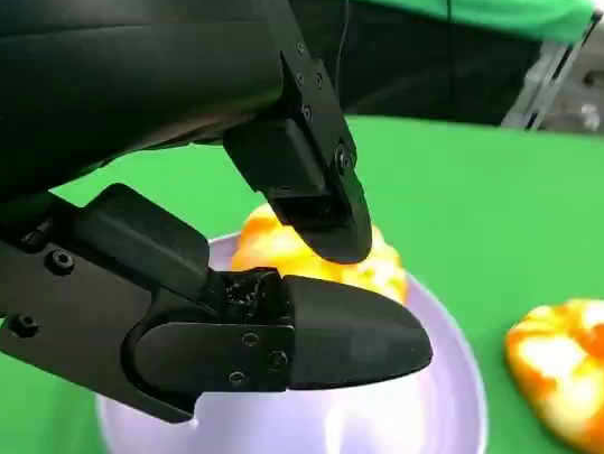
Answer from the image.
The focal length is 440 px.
Input: Say which is more distant from the camera: point (566, 128) or point (584, 290).
Output: point (566, 128)
Input: What depth does the camera see point (418, 214) at? [centimetres]
Output: 38.8
Input: Point (581, 103) is less than 600 cm from camera, true?
Output: Yes
Input: Which sits in front relative to the camera, point (488, 240) or point (295, 416)?
Output: point (295, 416)
